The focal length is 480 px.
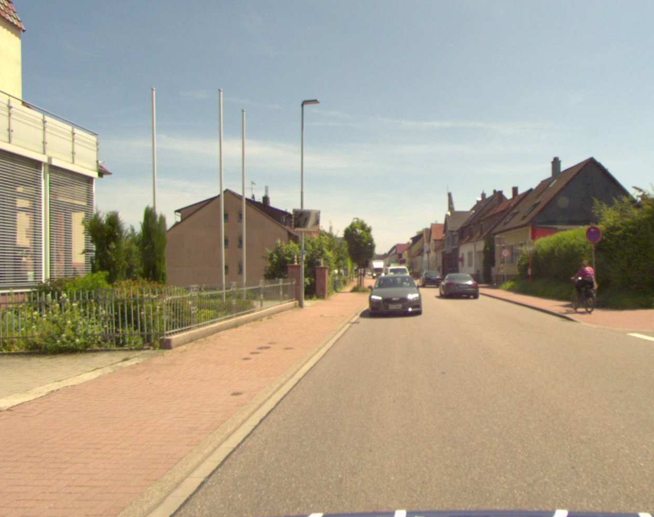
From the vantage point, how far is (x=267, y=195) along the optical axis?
57.2 m

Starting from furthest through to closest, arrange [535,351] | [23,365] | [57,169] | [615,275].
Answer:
[615,275] → [57,169] → [23,365] → [535,351]

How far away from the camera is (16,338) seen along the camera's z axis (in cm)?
935

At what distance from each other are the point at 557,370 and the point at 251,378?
477 centimetres

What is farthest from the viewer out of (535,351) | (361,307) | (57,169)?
(361,307)

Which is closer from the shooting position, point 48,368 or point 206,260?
point 48,368

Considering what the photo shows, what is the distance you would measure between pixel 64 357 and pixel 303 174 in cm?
1193

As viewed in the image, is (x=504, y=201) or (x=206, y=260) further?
(x=504, y=201)

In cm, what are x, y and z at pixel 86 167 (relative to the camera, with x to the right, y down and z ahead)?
(-667, -260, 1505)

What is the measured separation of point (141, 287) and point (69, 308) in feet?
5.68

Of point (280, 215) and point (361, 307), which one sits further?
point (280, 215)

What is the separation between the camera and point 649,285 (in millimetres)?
14704

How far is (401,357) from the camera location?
882 centimetres

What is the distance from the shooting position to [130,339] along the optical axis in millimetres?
10125

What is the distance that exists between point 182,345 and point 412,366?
4.58m

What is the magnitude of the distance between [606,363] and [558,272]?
16370 millimetres

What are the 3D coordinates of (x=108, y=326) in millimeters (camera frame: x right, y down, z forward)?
(-3842, 1256, 9385)

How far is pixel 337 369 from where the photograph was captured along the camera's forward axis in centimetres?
804

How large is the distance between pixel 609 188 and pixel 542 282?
1414 cm

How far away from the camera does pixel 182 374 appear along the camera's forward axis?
8.05m

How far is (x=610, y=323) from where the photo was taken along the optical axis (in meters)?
12.3

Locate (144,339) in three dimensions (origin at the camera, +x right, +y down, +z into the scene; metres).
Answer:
(-3.31, 1.54, 9.58)

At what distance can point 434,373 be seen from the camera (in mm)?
7379
